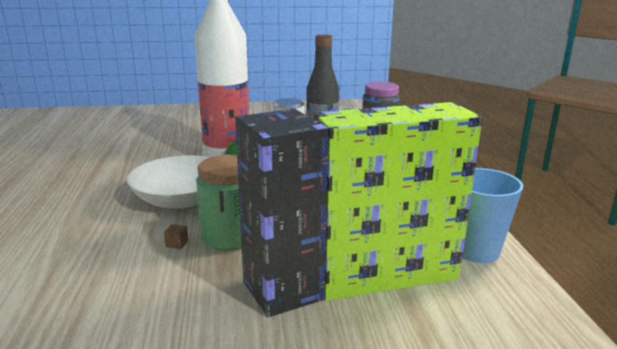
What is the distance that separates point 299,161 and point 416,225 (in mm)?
168

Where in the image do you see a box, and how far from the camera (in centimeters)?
(396, 195), 58.1 centimeters

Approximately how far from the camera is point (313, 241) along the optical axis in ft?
1.88

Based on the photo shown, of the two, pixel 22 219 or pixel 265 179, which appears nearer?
pixel 265 179

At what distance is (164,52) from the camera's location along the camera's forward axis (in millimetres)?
1308

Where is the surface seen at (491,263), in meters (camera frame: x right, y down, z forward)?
(0.237, 0.115, 0.687)

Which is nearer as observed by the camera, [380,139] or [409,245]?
[380,139]

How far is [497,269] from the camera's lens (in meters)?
0.68

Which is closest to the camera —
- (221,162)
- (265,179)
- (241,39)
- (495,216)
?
(265,179)

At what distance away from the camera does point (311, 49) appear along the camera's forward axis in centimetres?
135.0

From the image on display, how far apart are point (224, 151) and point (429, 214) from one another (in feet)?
1.52

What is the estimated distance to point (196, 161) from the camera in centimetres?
90.8

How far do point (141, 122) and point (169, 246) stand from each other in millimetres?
580

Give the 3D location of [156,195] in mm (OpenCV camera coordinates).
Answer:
(-221, 31, 770)

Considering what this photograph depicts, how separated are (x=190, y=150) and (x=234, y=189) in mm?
410

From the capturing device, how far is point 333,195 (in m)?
0.56

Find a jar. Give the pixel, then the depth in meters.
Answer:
(219, 202), 0.677 meters

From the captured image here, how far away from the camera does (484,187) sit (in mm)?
716

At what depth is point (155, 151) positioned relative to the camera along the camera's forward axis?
1.05m
